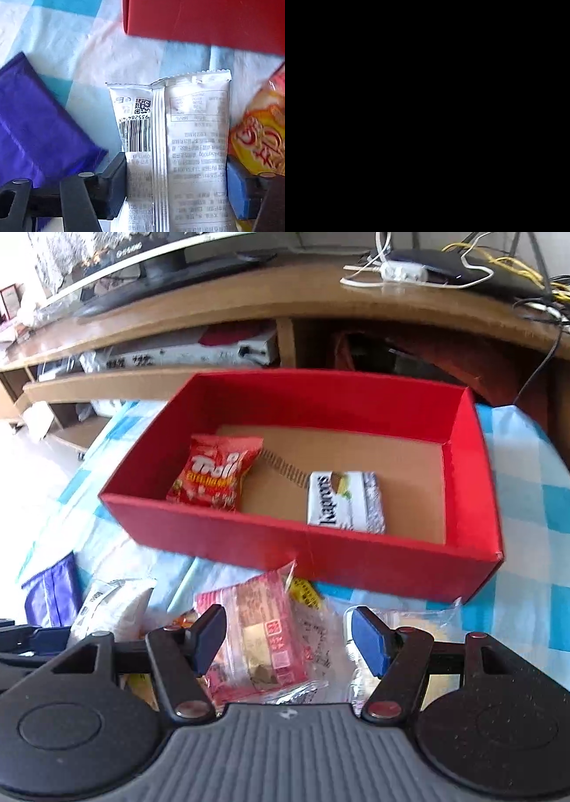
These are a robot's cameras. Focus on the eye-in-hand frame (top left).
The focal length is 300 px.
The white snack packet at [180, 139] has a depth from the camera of 13.5 centimetres.
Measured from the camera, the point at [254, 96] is 19.7 centimetres away.
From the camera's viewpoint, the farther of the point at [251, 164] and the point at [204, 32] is the point at [204, 32].
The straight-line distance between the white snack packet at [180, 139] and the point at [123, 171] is 2.9 centimetres.
